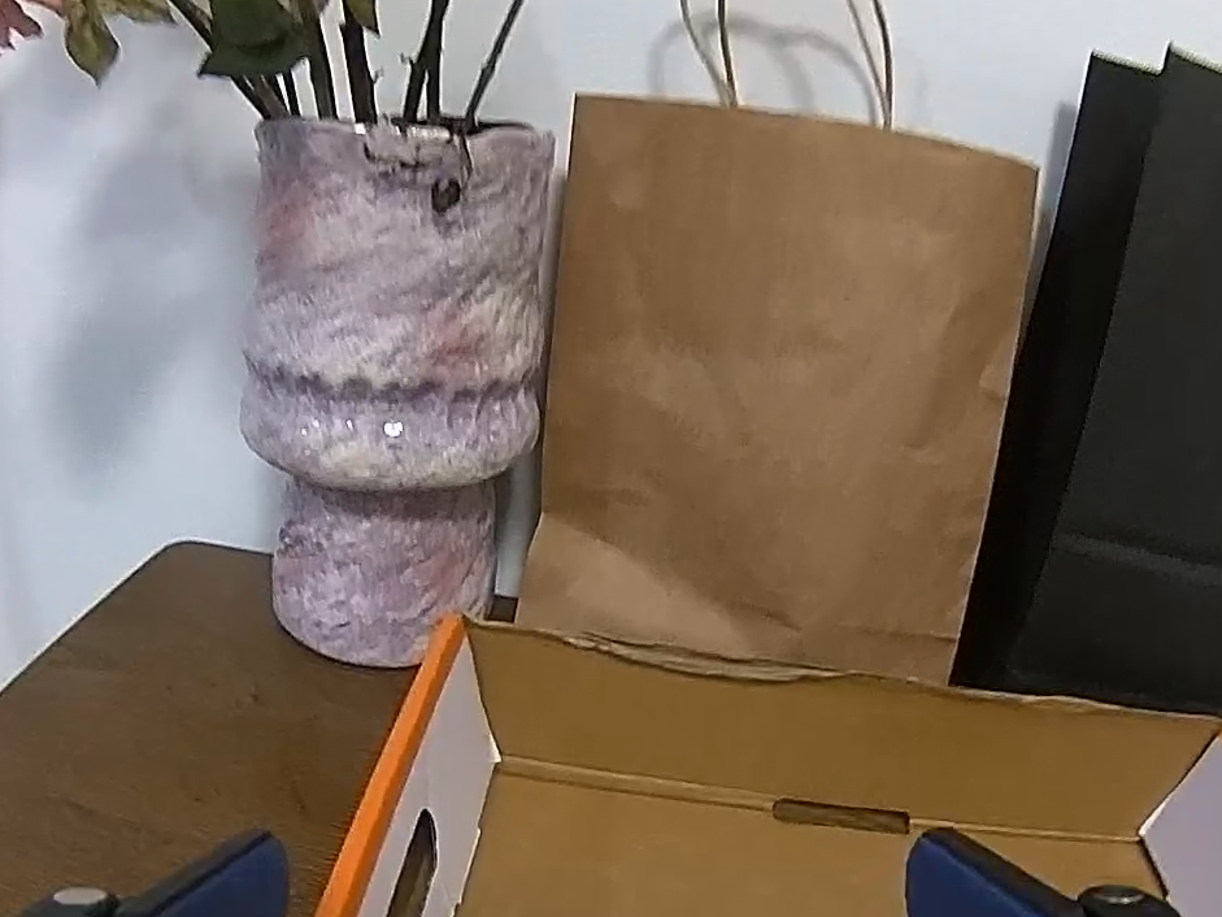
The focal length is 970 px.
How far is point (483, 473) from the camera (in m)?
0.399
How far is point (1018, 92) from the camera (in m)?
0.379
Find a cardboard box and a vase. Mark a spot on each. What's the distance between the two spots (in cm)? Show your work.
Cardboard box: pixel (608, 859), depth ≈ 35.0 cm
Vase: pixel (399, 303), depth ≈ 35.0 cm
Offset across the image ≈ 22.3 cm
Depth offset = 35.0 - 35.0 = 0.0 cm
Distance = sqrt(offset across the image^2 + depth offset^2) = sqrt(22.3^2 + 0.0^2) = 22.3 cm
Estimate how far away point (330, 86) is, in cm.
33.1
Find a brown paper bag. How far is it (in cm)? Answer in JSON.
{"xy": [788, 308], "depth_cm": 39.0}
